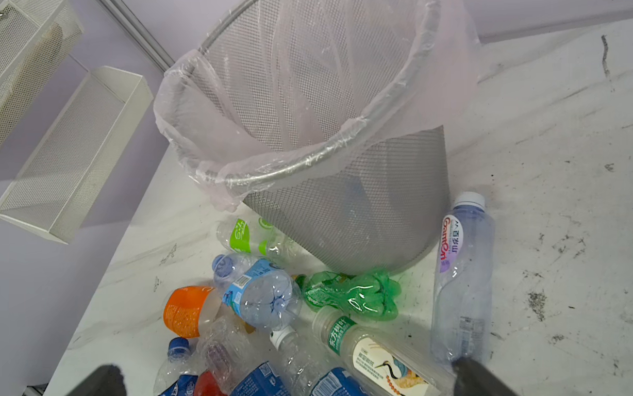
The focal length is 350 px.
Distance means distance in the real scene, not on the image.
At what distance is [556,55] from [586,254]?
0.915 ft

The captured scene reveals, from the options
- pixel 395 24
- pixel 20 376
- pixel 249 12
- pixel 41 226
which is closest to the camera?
pixel 395 24

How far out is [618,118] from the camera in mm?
447

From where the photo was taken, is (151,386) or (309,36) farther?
(151,386)

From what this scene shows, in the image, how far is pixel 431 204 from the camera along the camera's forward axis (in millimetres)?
410

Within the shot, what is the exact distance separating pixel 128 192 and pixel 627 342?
0.875m

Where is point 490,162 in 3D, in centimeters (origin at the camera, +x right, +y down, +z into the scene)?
(22.8, -4.6, 48.5)

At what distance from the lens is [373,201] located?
342 millimetres

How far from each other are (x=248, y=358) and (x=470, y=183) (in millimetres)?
356

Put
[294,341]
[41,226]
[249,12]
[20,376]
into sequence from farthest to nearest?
[20,376] > [41,226] > [294,341] > [249,12]

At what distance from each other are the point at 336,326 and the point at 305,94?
287 mm

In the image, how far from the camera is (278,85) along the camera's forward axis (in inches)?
17.99

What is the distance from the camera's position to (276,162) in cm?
24.2

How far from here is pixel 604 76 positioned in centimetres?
47.6

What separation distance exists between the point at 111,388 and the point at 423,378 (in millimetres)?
316

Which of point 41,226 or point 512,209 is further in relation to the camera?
point 41,226

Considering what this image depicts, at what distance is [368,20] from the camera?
0.393m

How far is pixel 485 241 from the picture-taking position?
15.83 inches

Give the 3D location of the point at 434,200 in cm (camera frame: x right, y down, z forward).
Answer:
(13.2, 0.1, 41.1)

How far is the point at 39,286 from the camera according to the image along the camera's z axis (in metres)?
0.650

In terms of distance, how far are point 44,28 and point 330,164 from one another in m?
0.556

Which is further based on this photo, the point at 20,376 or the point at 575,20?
the point at 20,376

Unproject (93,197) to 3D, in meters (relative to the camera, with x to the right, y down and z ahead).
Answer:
(-0.414, -0.001, 0.605)
